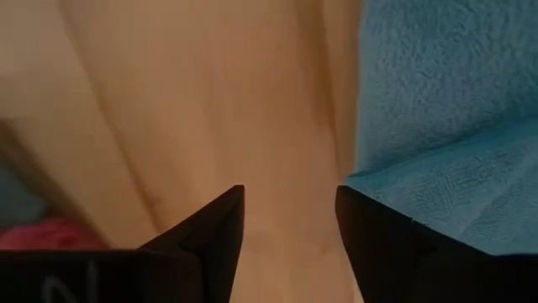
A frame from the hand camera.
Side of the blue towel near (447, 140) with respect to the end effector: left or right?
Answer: right
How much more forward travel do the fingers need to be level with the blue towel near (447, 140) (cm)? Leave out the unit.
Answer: 3.8
